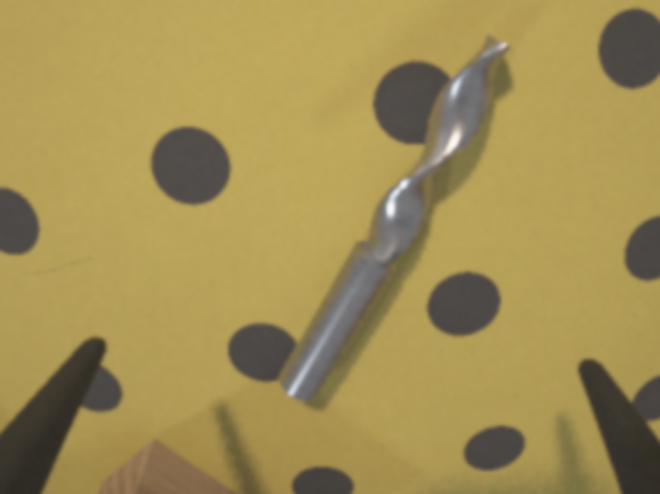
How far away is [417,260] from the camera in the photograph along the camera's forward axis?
152 millimetres

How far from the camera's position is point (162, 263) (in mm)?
153

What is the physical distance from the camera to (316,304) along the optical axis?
0.157 m

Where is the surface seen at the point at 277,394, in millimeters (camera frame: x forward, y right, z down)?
(170, -14, 40)

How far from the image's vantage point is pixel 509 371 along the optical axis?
0.166 m

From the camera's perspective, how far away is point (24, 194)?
0.477 ft

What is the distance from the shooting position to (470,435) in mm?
176

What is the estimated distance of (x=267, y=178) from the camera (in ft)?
0.469

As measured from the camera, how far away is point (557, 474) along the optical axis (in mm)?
184

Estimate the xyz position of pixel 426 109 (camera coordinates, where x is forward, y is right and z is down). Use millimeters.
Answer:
(135, 21, -30)

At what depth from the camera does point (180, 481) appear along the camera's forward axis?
173 millimetres
